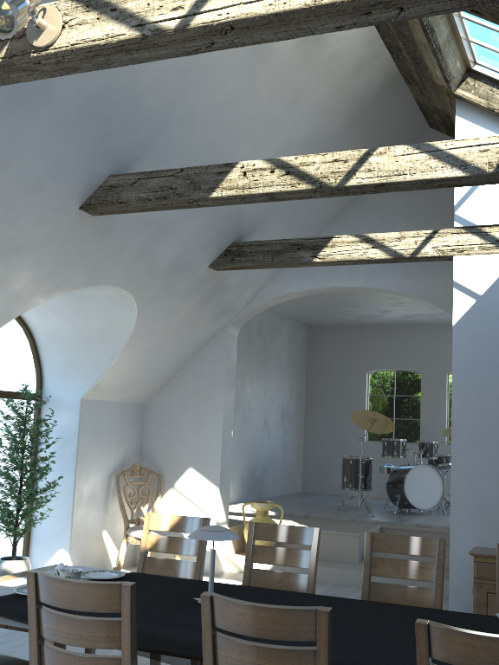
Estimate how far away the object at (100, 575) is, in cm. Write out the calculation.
Edge pixels: (81, 574), (125, 574)
Real span ≈ 24.0 cm
Span in pixels = 125 - 81 = 44 px
Focal length ≈ 770 px
Depth = focal length · real span / span in pixels = 770 · 24.0 / 44 = 420.0 cm
